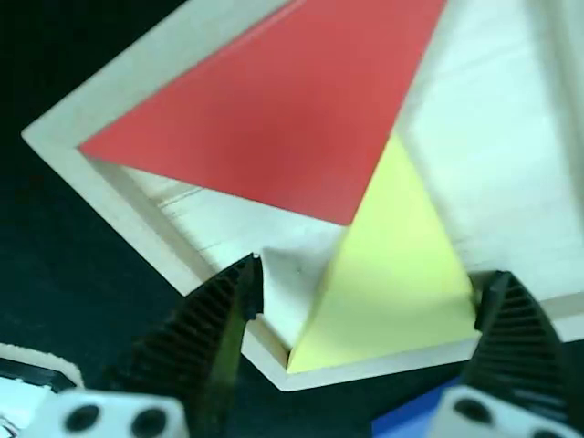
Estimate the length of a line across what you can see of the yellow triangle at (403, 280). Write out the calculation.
Physical size ≈ 4.9 cm
Opposite edges: (336, 251), (473, 310)
Size in pixels = √((473 - 336)² + (310 - 251)²) = 149 px
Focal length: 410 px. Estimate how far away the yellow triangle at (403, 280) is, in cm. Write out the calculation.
Depth = focal length · physical size / size in pixels = 410 · 4.9 / 149 = 13.5 cm
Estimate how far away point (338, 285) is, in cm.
13.5
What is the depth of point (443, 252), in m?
0.122
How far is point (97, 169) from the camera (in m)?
0.118
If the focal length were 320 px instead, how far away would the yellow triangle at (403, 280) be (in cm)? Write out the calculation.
Depth = focal length · physical size / size in pixels = 320 · 4.9 / 149 = 10.5 cm
